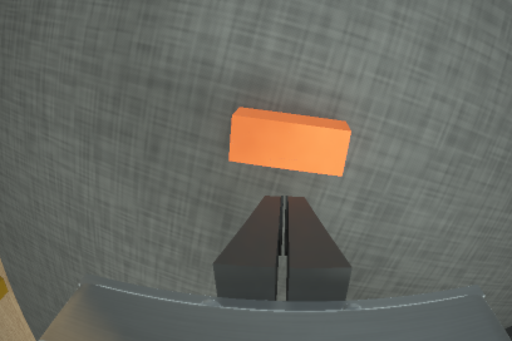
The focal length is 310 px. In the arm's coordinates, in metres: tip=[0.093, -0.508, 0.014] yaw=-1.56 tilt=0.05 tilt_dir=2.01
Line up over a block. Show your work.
Block: at (289, 141)
Going straight down, the gripper lands at: (289, 157)
Offset right in the picture ≈ 0.000 m
Offset up in the picture ≈ 0.012 m
Picture right, in the arm's axes = (cos(yaw), sin(yaw)) = (cos(-1.56), sin(-1.56)) = (0.011, -1.000)
Picture up, in the arm's axes = (-sin(yaw), cos(yaw)) = (1.000, 0.011)
Move = offset right · picture right + offset up · picture up = 0.000 · (0.011, -1.000) + 0.012 · (1.000, 0.011) = (0.012, 0.000) m
New position = tip + move = (0.093, -0.508) + (0.012, 0.000) = (0.105, -0.508) m
Distance to move = √(0.012² + 0.000²) = 0.012 m
Lined up before the move (within 0.02 m)? 0.012 < 0.02, so yes
